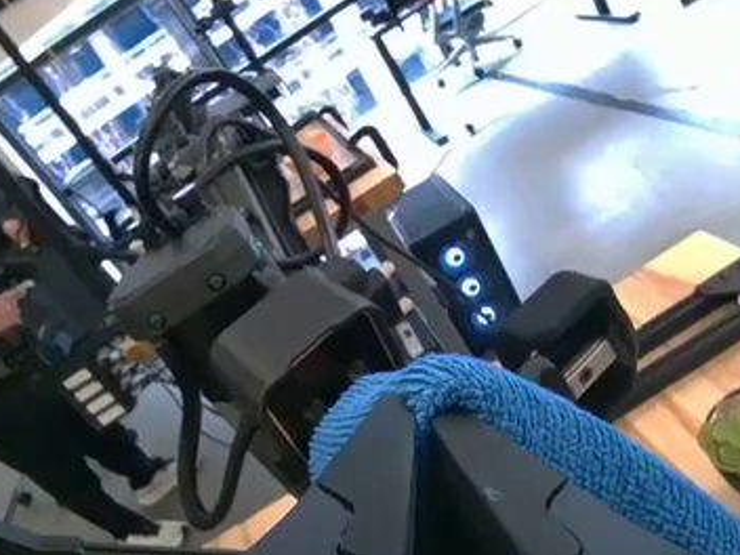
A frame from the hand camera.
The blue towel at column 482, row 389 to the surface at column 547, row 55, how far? 4.93 m
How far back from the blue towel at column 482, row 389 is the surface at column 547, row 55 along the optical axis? 4.55 m
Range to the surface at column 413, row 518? 0.07 m
